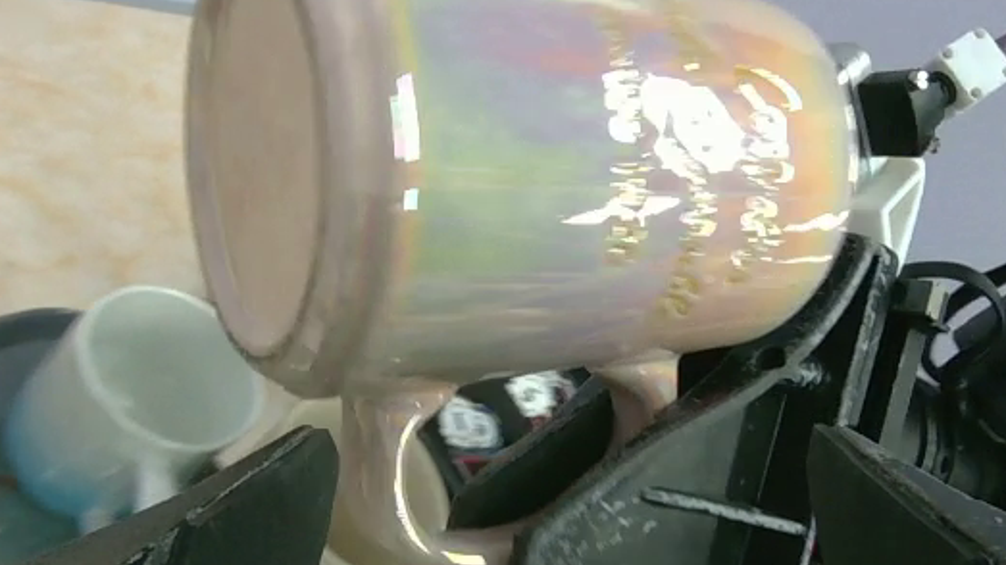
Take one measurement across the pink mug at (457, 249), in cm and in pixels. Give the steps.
Physical size ≈ 12.5 cm
Edges: (190, 183), (770, 328)
Apparent size = √((770 − 190)² + (328 − 183)²) = 598 px
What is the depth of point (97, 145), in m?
0.533
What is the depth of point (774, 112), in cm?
15.8
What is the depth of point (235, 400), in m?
0.415
